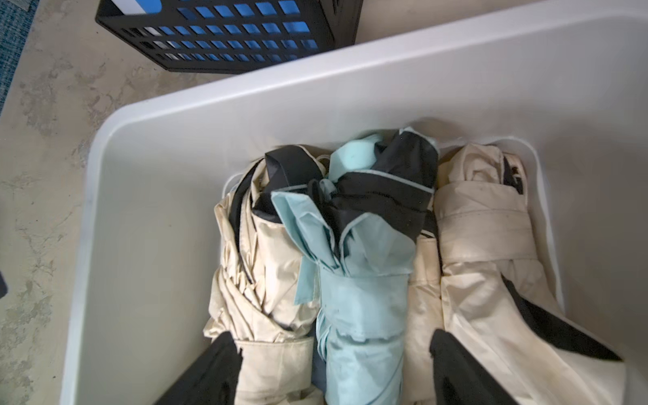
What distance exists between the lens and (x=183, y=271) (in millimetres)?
220

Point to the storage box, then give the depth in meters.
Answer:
(371, 81), 0.136 meters

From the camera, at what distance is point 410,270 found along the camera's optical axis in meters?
0.165

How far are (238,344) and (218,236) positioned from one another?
0.102 m

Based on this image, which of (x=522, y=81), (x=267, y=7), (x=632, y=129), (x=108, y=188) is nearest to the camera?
(x=632, y=129)

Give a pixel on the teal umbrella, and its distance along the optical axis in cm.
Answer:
(365, 290), 15.0 cm

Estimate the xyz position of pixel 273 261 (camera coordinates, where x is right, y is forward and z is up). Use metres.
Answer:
(-0.031, 0.175, -0.035)

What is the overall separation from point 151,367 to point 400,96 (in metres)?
0.228

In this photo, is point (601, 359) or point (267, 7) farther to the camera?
point (267, 7)

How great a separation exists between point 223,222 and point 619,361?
0.751 feet

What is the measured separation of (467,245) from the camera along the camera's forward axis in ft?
0.589

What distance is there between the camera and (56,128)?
448 mm

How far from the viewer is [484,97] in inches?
5.94

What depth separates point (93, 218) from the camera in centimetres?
16.7

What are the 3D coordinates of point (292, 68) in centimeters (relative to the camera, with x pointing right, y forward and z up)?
(-1.6, 13.6, 6.3)

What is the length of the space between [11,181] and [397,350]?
64.6 centimetres

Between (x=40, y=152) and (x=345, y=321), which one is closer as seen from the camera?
(x=345, y=321)

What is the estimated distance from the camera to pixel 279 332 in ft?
0.603

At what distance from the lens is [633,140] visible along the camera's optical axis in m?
0.115
